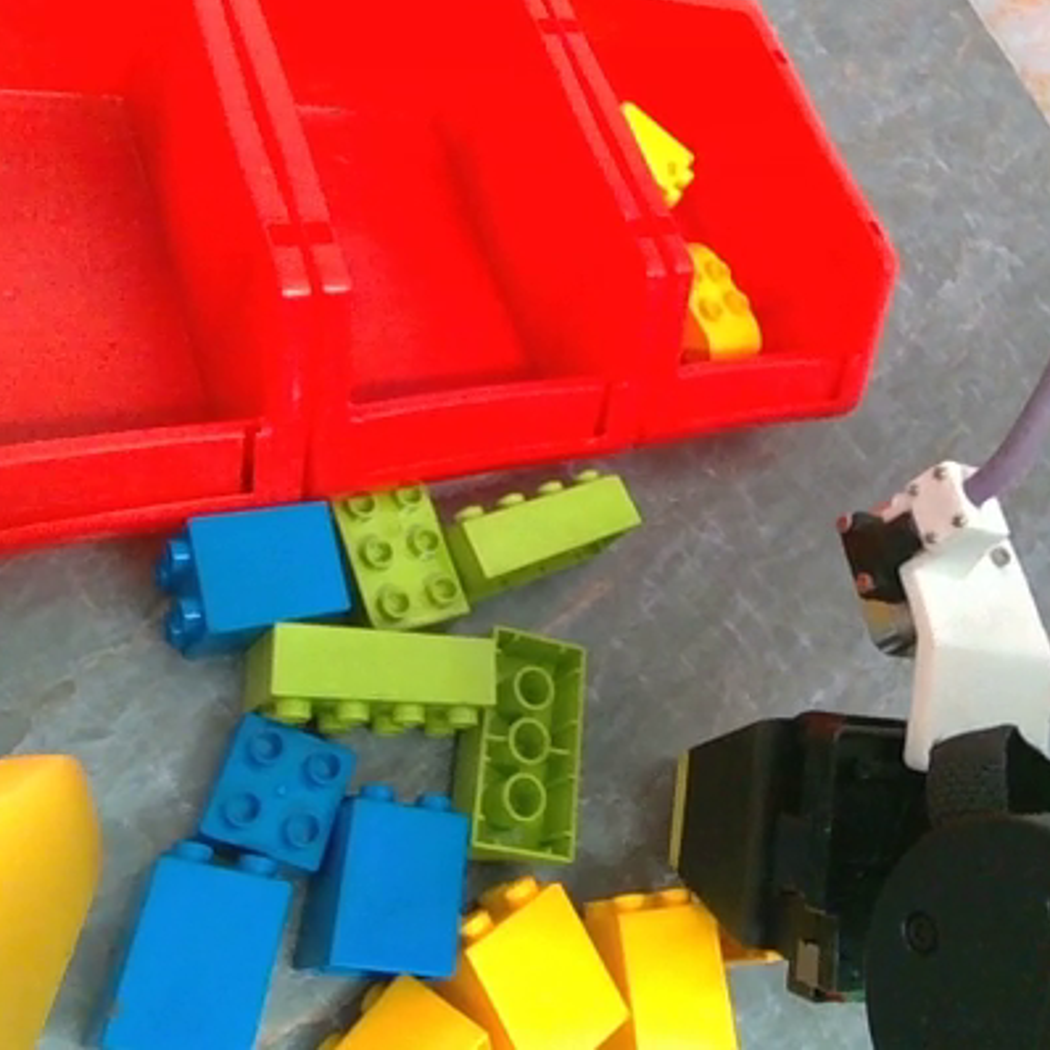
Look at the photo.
(1) In the real world, how wide is the blue lego seen at column 383, row 879? (in mm)
Solution: 38
